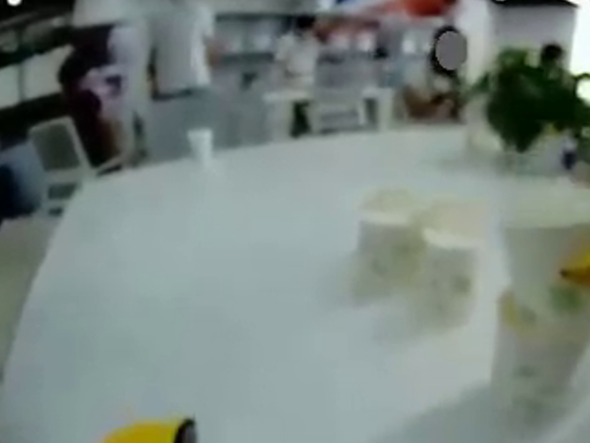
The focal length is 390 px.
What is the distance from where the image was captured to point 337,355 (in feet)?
1.066

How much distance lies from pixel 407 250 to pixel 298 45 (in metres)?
4.298

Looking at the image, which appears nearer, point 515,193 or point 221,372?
point 221,372

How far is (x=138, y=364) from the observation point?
0.335 m

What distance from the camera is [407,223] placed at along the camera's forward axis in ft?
1.234

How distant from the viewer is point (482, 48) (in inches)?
233.57

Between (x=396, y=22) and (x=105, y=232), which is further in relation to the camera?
(x=396, y=22)

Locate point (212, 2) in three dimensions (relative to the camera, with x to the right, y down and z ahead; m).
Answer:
(-1.286, -2.866, 4.599)

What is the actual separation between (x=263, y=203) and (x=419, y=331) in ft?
1.393

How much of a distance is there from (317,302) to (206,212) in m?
0.352

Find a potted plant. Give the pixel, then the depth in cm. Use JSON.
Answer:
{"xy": [544, 107], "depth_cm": 72.4}

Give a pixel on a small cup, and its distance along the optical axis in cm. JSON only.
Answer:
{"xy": [199, 144], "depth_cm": 100.4}

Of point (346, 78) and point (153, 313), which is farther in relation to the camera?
point (346, 78)

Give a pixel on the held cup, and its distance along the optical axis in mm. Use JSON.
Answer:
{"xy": [554, 260], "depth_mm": 176}

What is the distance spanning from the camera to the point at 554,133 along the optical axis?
76.4cm

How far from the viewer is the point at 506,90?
0.765 m

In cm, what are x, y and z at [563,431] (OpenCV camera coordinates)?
(18.5, 15.3, 20.4)

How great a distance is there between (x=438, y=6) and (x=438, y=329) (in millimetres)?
6654

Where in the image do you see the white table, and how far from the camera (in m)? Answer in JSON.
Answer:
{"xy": [241, 337], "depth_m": 0.362}

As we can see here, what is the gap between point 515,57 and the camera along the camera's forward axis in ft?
2.597

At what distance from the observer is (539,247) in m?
0.180
